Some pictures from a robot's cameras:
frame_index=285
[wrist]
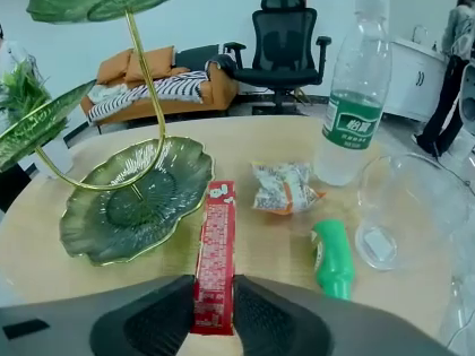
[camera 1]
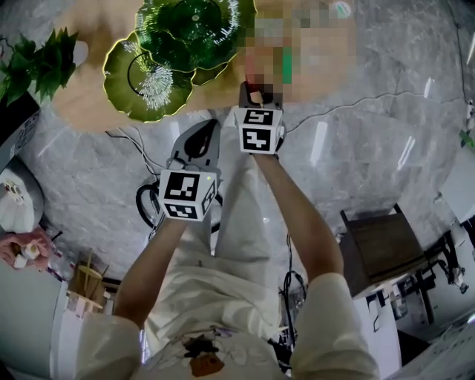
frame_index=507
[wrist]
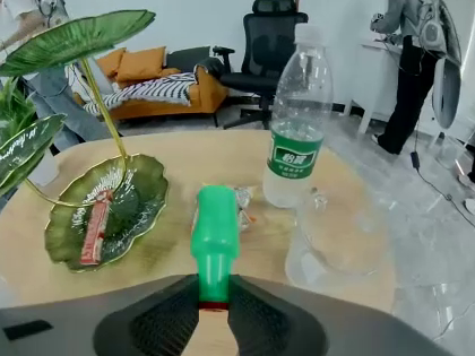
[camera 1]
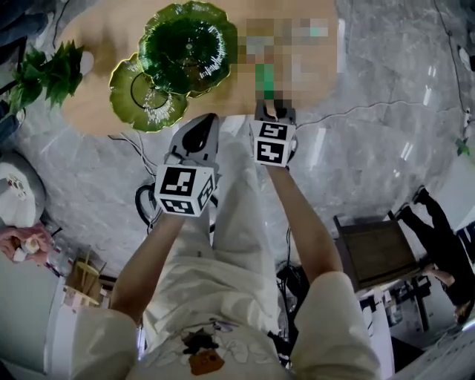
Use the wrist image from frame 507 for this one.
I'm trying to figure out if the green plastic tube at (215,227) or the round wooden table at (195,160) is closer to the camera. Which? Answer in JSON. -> {"answer": "green plastic tube"}
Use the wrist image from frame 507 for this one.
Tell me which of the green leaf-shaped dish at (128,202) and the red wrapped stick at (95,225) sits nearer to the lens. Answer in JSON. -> {"answer": "red wrapped stick"}
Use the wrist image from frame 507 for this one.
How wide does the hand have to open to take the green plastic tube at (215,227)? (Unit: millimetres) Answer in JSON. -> {"answer_mm": 34}
